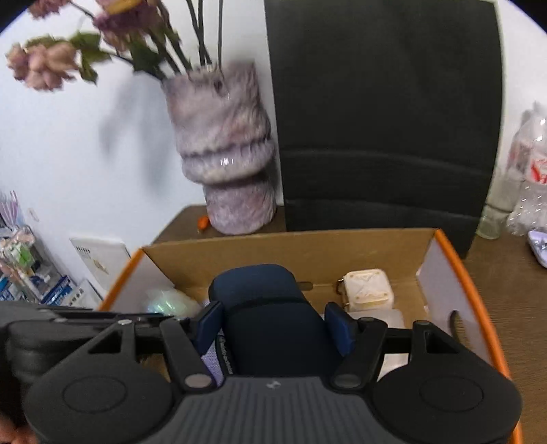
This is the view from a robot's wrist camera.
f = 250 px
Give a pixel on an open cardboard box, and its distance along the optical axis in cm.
[291, 246], 24.8 cm
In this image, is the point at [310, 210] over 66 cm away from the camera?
No
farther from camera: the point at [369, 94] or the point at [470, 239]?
My answer is the point at [470, 239].
